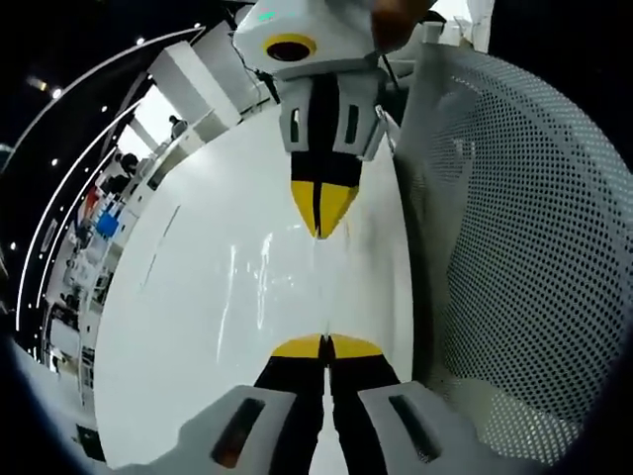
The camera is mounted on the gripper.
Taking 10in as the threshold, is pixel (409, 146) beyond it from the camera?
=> No
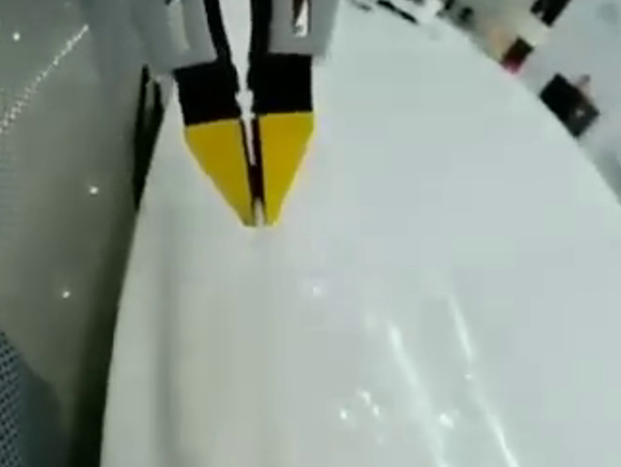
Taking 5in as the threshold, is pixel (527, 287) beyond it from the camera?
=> Yes
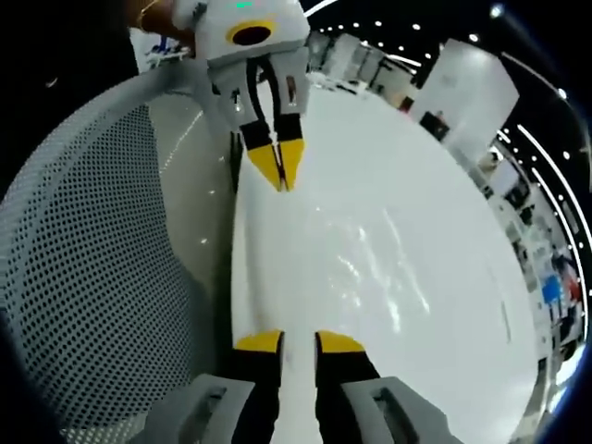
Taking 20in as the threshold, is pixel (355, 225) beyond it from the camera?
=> No
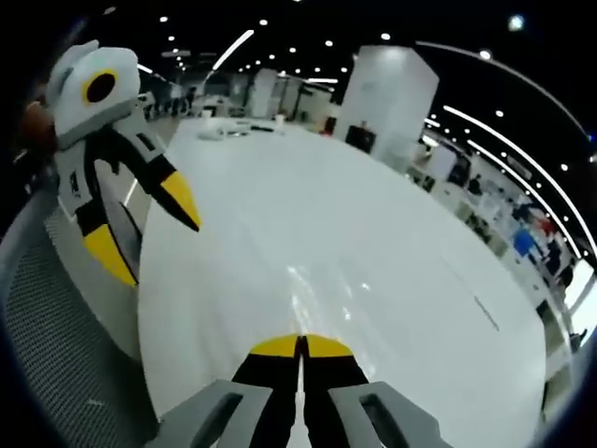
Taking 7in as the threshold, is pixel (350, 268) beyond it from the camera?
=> Yes
